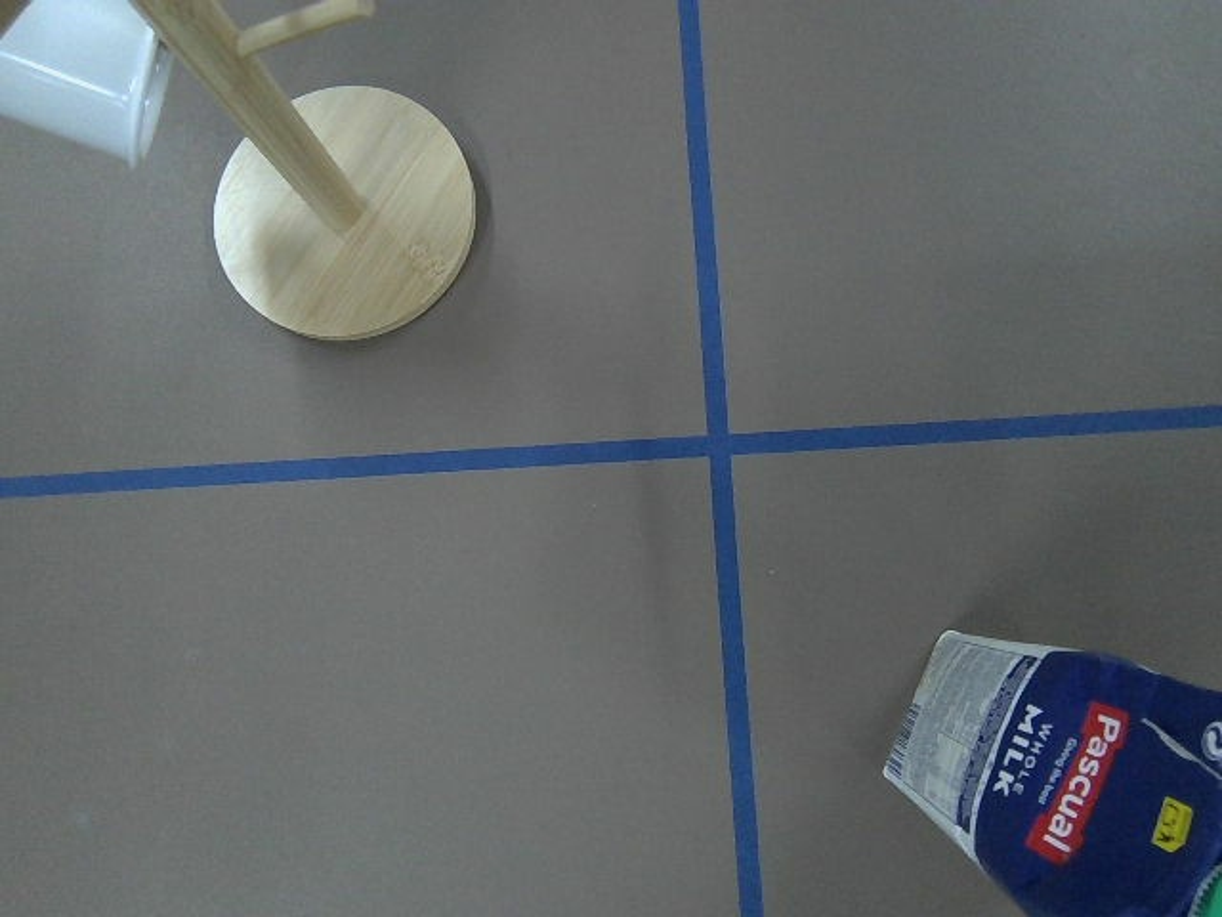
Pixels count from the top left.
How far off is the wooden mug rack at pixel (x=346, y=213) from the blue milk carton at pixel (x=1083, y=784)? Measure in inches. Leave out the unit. 14.3
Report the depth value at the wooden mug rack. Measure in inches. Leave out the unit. 16.1
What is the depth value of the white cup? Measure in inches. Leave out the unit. 11.5
